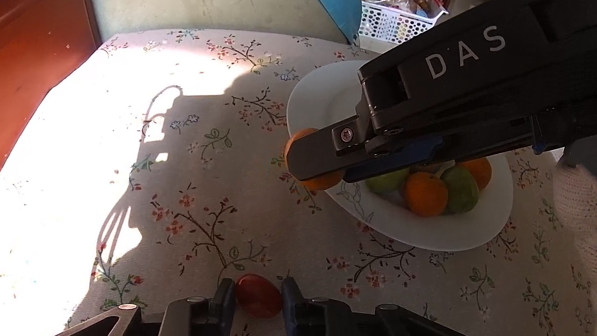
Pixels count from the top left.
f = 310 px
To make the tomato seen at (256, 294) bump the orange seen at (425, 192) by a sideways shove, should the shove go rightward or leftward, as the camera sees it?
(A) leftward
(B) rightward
(B) rightward
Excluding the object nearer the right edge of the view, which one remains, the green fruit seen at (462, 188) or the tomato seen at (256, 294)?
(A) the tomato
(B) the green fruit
(A) the tomato
